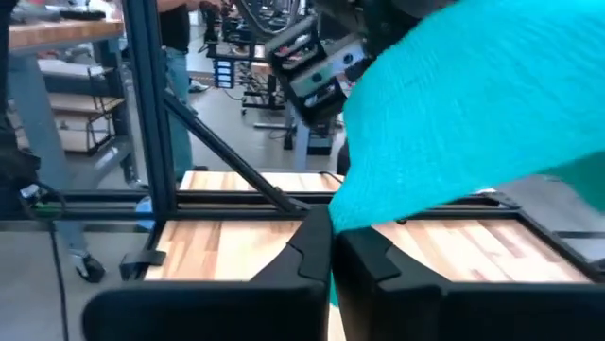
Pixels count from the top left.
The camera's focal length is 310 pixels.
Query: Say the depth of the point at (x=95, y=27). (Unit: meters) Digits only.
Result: 1.129
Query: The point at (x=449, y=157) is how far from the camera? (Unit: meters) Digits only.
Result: 0.087
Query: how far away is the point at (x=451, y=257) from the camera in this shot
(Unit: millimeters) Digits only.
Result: 537
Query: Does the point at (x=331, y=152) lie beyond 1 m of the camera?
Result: Yep.
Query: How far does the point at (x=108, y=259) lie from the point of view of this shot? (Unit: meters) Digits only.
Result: 1.413
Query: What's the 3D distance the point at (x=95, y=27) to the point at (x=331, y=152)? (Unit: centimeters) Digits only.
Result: 191.1
